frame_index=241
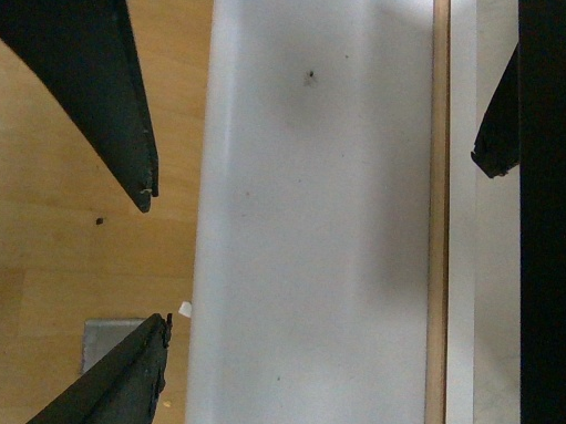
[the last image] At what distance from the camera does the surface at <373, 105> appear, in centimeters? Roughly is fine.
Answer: 29 centimeters
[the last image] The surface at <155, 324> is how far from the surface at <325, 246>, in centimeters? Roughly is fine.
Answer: 17 centimeters
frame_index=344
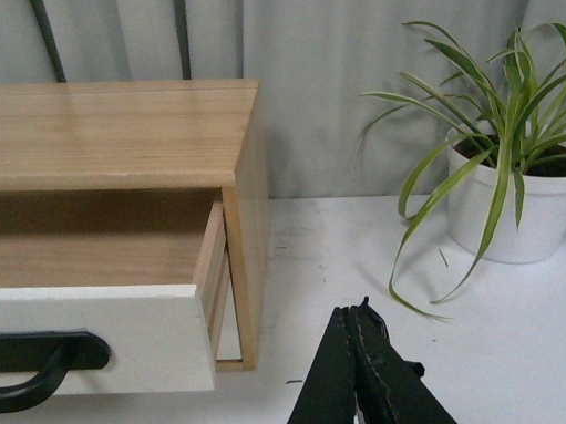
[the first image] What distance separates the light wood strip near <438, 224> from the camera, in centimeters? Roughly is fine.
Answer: 30 centimeters
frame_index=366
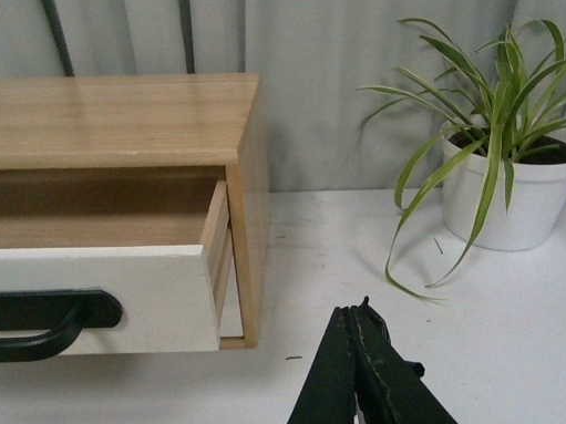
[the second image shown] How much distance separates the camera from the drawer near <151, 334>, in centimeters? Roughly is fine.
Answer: 23 centimeters
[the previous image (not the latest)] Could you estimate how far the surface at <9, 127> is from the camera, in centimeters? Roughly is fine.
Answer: 41 centimeters
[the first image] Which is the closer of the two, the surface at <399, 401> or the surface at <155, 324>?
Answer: the surface at <155, 324>
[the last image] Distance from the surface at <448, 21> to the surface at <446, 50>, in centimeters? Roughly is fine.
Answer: 4 centimeters
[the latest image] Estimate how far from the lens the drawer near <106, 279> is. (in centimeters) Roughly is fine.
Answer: 25 centimeters
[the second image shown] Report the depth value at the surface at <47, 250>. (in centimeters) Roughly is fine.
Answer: 38 centimeters
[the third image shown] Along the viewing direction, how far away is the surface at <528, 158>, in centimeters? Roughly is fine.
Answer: 56 centimeters
